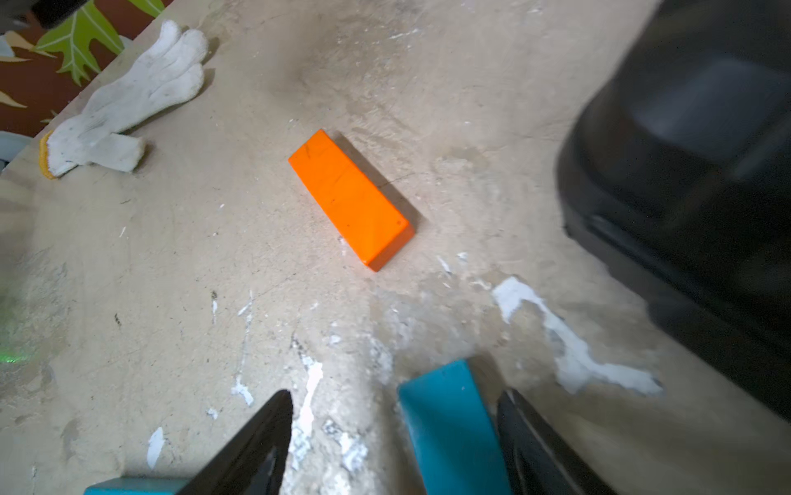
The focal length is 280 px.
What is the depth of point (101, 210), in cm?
24.9
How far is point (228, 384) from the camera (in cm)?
15.0
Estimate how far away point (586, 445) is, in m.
0.097
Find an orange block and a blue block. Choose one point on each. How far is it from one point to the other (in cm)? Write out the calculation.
Orange block: pixel (366, 219), depth ≈ 13.9 cm
Blue block: pixel (451, 430), depth ≈ 10.1 cm
Gap across the image ≈ 8.2 cm
Depth gap = 13.9 - 10.1 = 3.8 cm
Distance = √(gap across the image² + depth gap²) = √(8.2² + 3.8²) = 9.0 cm
